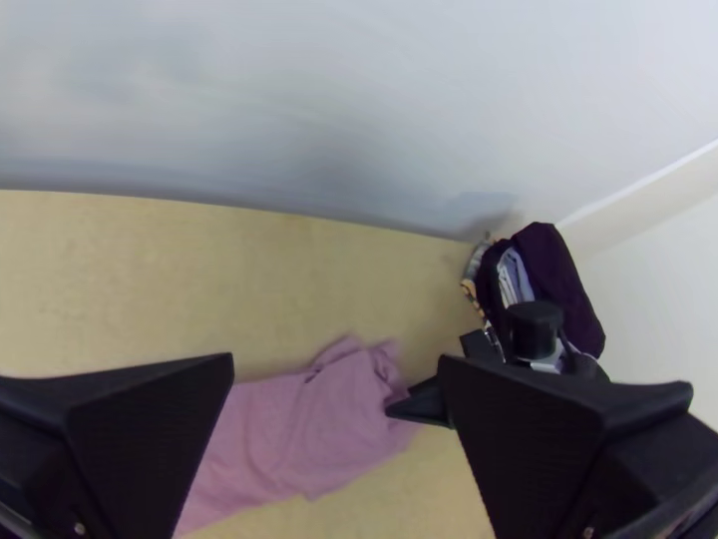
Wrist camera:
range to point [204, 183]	46 cm
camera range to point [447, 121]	46 cm
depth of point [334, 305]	45 cm
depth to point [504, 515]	6 cm
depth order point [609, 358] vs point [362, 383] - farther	point [609, 358]
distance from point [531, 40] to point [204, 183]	49 cm
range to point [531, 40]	31 cm
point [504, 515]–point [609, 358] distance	208 cm
